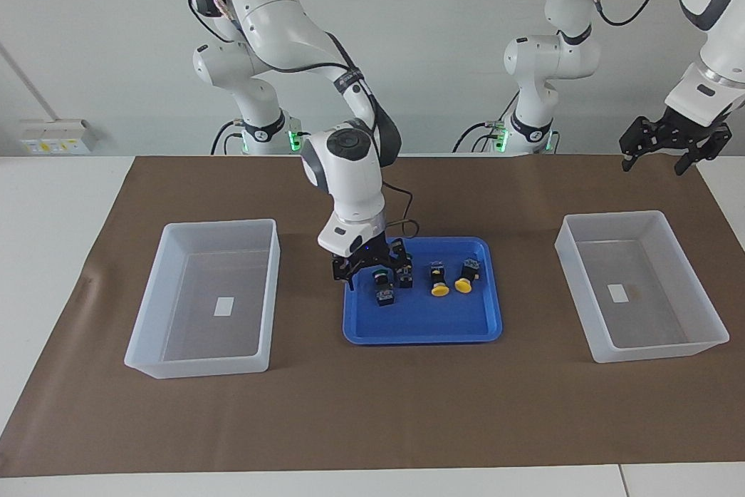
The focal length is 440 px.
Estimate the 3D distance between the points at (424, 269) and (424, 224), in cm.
13.9
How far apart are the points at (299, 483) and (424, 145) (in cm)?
158.2
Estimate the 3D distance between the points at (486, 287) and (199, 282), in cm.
64.7
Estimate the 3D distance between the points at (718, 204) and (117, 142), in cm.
227.5
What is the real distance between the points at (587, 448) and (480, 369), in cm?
23.3
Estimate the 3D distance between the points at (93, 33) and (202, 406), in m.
1.46
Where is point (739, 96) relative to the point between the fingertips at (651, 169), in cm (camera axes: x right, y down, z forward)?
0.1, -6.1, -19.7
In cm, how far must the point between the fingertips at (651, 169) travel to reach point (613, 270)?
33.8
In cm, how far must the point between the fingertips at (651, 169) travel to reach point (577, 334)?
37.4
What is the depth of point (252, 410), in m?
0.83
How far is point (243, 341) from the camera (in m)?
0.91
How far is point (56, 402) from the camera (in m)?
0.83
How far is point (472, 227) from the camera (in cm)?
110.3
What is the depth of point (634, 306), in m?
0.98
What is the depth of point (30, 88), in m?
1.71
